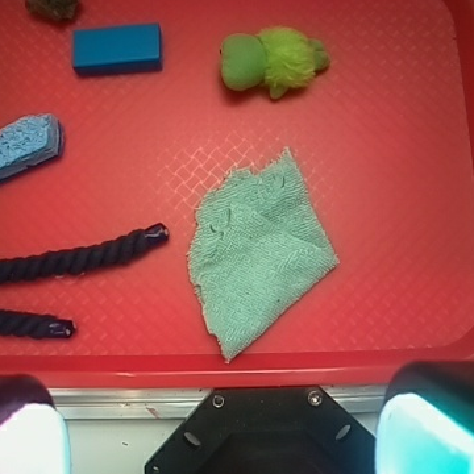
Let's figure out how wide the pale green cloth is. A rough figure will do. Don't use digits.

nine centimetres

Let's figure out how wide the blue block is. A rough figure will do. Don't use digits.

three centimetres

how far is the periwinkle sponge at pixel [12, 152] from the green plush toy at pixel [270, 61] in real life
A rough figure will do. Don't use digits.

eighteen centimetres

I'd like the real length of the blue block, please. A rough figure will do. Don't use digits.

six centimetres

